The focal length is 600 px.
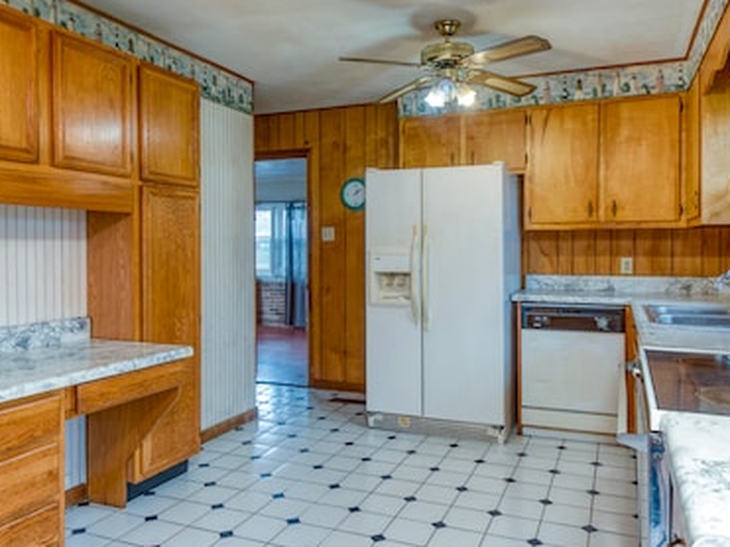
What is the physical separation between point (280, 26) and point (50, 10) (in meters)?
1.11

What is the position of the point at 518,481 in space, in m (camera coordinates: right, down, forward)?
(0.81, 1.10, 3.18)

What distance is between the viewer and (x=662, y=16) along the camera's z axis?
309cm

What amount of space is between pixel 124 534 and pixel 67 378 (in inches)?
34.7

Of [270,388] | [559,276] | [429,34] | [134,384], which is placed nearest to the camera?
[134,384]

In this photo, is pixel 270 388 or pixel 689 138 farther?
pixel 270 388

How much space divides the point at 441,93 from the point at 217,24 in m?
1.26

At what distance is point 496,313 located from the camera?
12.3 ft

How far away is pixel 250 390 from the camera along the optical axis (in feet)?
14.2

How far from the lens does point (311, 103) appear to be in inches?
191

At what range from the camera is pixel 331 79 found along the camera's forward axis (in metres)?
4.17

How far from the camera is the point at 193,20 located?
3.12 meters

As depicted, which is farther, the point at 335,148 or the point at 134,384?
the point at 335,148

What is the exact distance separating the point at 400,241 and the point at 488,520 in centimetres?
184

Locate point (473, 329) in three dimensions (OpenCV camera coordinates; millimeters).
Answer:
(689, 356, 3806)

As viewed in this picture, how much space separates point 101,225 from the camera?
119 inches

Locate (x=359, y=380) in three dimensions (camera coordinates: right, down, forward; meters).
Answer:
(-0.05, 0.90, 5.02)

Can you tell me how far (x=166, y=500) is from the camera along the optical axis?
298cm

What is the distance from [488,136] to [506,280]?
1.11 metres

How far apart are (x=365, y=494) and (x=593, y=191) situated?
2496 millimetres

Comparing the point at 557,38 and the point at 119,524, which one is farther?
the point at 557,38

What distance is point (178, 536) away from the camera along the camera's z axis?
8.60ft

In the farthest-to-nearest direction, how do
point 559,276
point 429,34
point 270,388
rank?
point 270,388 > point 559,276 > point 429,34
